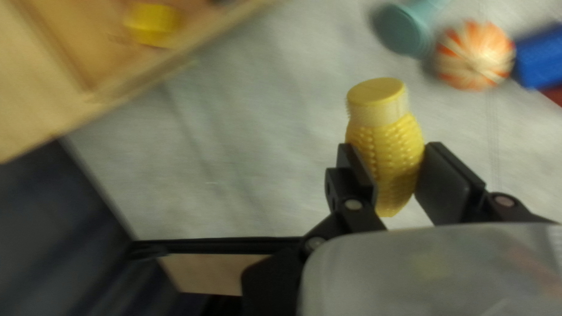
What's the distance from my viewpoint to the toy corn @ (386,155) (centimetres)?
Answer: 14.4 cm
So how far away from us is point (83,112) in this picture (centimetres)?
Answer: 24.6 cm
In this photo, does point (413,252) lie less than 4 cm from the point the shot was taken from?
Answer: no
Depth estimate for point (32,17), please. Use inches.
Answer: 8.9 in
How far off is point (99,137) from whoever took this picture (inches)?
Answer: 19.4 in
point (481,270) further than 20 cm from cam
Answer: no
